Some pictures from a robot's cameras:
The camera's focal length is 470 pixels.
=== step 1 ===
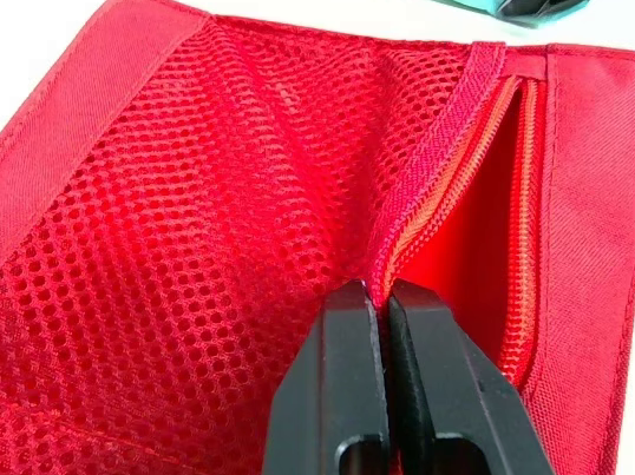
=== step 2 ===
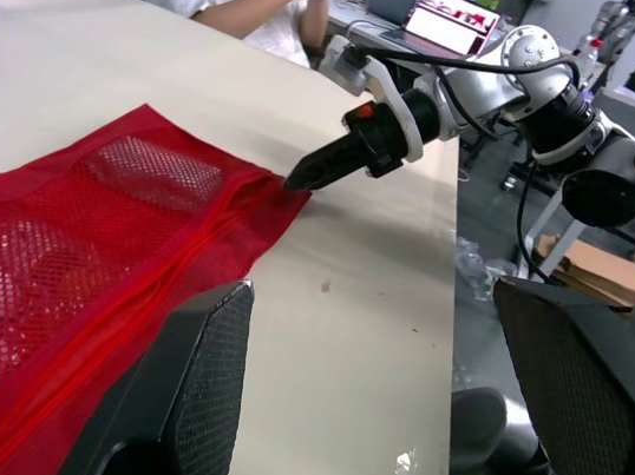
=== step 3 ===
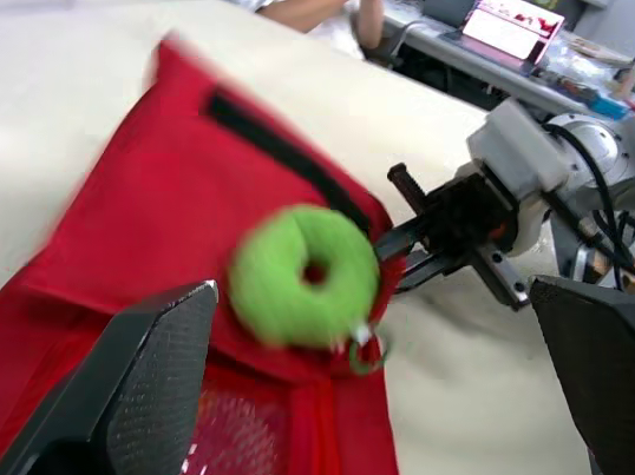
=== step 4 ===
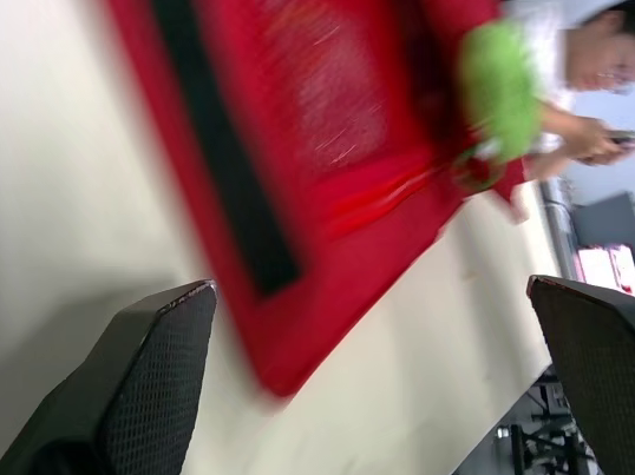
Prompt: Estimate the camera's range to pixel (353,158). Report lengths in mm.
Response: 184 millimetres, roughly.

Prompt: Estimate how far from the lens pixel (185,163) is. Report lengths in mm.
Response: About 115 millimetres from the camera.

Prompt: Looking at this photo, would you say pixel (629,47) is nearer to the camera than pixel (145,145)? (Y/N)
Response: N

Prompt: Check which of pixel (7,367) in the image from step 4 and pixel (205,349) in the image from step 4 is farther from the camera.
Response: Pixel (205,349) in the image from step 4 is the more distant one.

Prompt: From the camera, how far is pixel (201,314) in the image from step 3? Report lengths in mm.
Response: 95 millimetres or so.

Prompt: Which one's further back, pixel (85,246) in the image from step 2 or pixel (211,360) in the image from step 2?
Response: I think pixel (85,246) in the image from step 2.

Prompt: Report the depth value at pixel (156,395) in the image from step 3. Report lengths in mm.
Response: 71 millimetres.

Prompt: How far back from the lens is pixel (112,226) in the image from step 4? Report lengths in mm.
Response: Its depth is about 97 millimetres.

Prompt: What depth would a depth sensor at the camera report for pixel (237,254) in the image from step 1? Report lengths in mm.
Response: It's 112 millimetres away.

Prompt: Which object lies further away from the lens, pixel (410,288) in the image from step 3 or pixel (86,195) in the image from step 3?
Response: Looks like pixel (410,288) in the image from step 3.

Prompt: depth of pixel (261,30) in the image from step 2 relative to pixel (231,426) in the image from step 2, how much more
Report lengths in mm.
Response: Around 1003 millimetres, I think.

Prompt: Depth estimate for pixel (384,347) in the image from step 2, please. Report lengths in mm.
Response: 298 millimetres or so.

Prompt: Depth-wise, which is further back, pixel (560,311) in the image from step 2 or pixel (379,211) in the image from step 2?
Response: That's pixel (379,211) in the image from step 2.

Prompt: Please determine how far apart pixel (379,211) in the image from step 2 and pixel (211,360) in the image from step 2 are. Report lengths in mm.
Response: That's roughly 371 millimetres.

